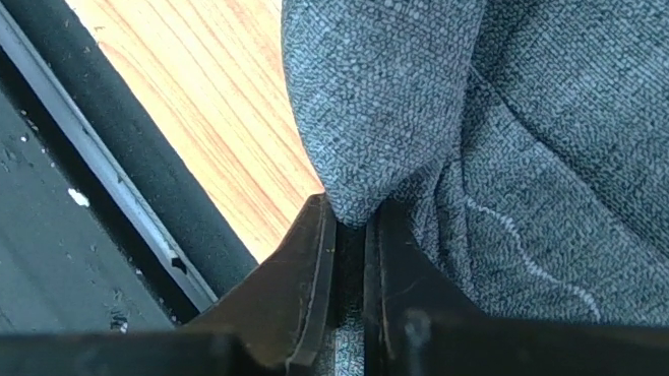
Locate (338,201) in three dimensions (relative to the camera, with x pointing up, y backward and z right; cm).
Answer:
(-0.2, -12.3, 0.1)

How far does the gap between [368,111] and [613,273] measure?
0.066m

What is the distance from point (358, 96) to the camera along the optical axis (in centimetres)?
11.1

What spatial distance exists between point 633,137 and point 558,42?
0.024 metres

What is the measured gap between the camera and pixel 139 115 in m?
0.205

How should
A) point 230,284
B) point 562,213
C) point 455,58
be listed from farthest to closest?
point 230,284 > point 562,213 > point 455,58

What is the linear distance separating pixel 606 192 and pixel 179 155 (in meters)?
0.124

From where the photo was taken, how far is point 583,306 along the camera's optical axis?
14.3 cm

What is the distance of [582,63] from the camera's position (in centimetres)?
12.5

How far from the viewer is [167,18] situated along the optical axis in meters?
0.167

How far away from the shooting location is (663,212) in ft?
0.430

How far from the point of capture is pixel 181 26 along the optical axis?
0.166 m

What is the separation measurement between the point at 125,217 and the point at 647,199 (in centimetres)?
15.0

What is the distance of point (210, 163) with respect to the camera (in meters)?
0.179

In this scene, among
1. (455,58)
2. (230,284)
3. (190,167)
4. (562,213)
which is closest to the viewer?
(455,58)

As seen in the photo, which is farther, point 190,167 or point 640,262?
point 190,167

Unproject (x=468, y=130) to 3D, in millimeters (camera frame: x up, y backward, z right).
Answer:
(12, -137, 28)

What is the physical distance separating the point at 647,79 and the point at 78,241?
16.9 cm

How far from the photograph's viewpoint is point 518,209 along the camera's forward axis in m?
0.140

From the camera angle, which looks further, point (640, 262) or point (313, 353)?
point (640, 262)

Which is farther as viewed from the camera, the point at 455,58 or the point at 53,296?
the point at 53,296

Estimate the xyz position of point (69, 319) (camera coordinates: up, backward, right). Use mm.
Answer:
(-43, -222, -87)

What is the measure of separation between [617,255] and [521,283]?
0.021 metres
